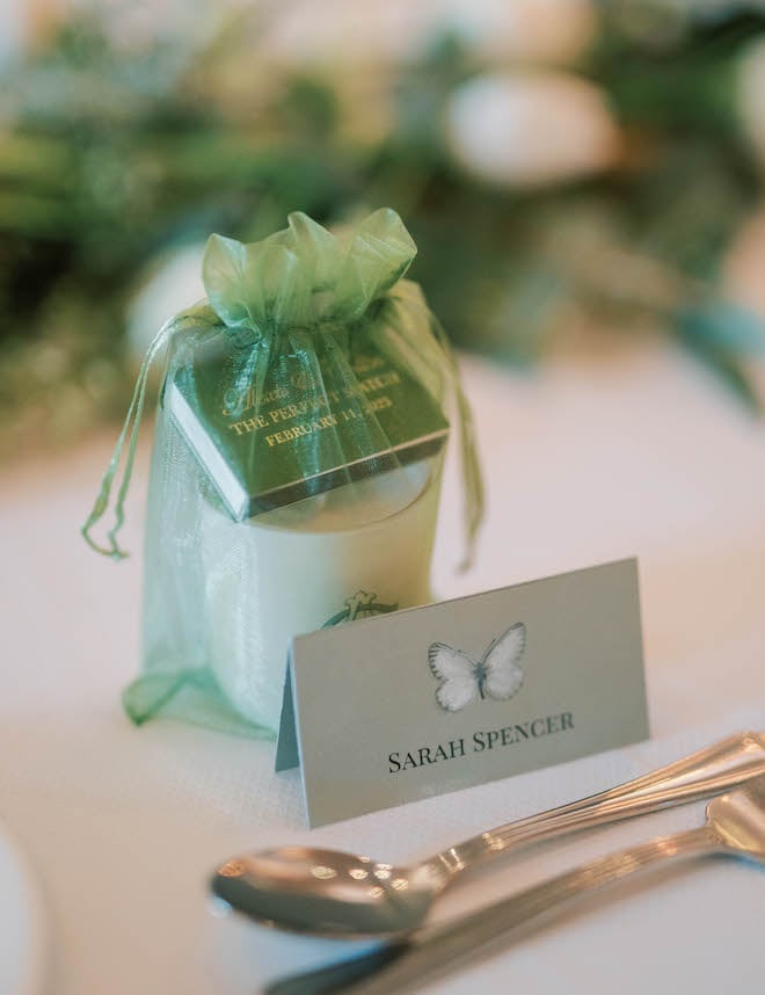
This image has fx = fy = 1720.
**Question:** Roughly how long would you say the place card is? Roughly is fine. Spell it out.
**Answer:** ten centimetres

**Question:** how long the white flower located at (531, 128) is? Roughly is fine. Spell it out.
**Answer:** seven centimetres

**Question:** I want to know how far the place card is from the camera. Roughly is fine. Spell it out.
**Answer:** forty-four centimetres

